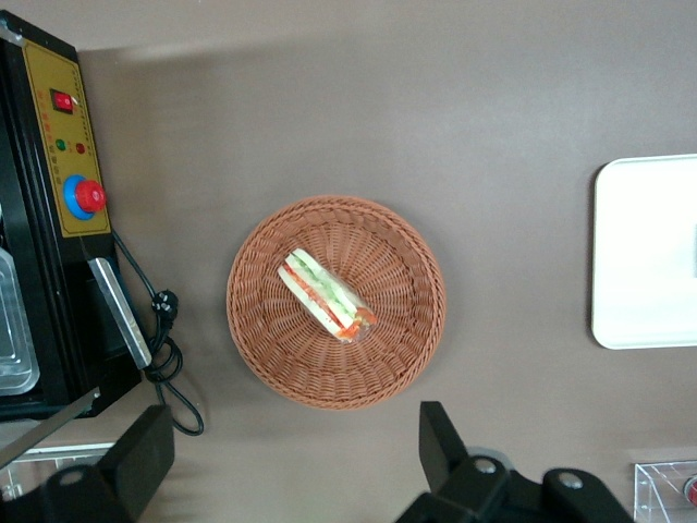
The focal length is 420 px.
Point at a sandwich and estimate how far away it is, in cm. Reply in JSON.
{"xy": [327, 298], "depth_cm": 53.3}
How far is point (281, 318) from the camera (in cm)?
62.3
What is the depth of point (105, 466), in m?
0.107
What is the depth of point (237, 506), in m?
0.679
